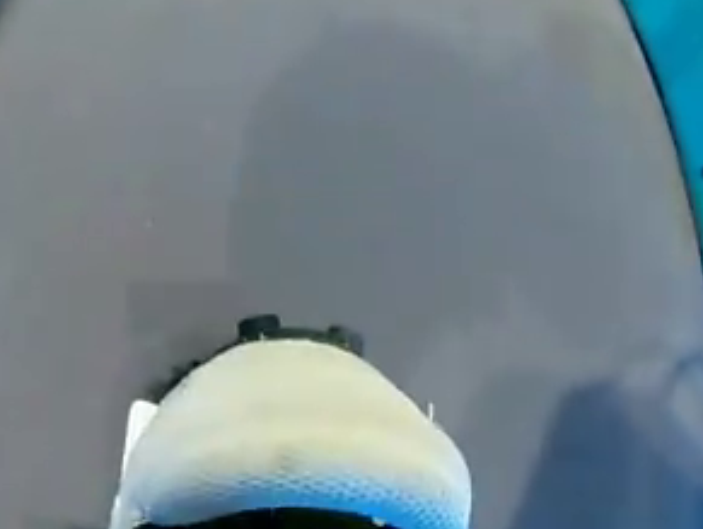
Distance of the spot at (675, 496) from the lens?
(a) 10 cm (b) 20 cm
(b)
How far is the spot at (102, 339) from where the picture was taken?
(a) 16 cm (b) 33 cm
(a)
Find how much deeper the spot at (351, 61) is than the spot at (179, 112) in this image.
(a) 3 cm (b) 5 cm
(a)
